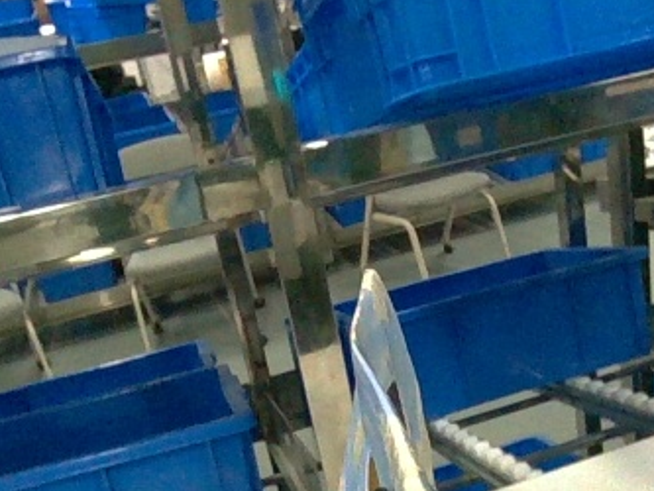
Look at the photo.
camera depth of the spot at (472, 42) (centimeters) = 63.5
camera depth of the conveyor at (607, 403) (centimeters) = 109.5
camera depth of the spot at (301, 252) (centimeters) = 63.8
camera depth of the spot at (130, 456) (centimeters) = 71.3
